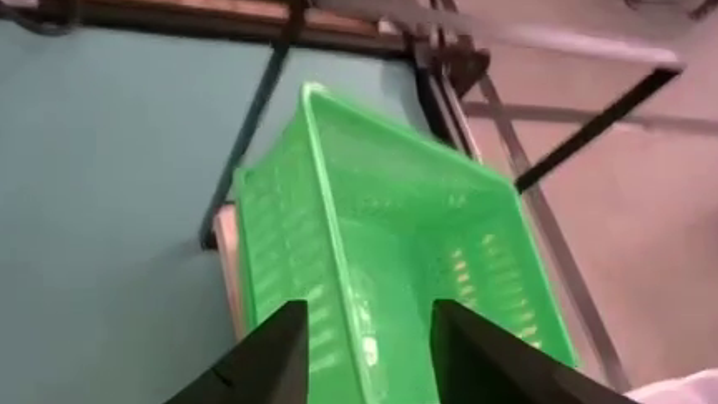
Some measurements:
How far into the scene is the spot at pixel <454, 281>, counting from the camera? Round it.
around 30 cm

How far into the scene is the spot at pixel <301, 288>, counting from the camera? Round it.
around 20 cm

How far into the scene is the spot at pixel <72, 133>, counting from the camera? Round it.
around 29 cm

